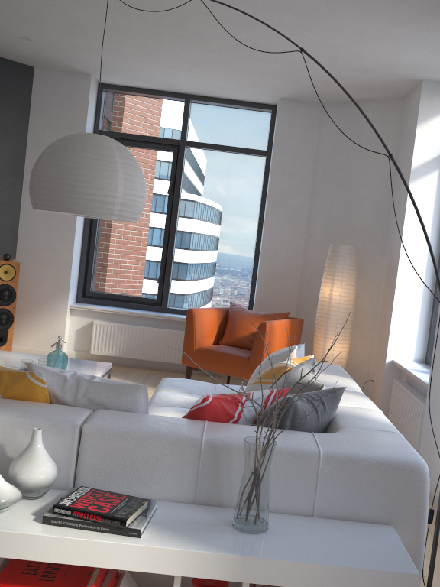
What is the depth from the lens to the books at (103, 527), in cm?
213.9
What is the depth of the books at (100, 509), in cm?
211.3
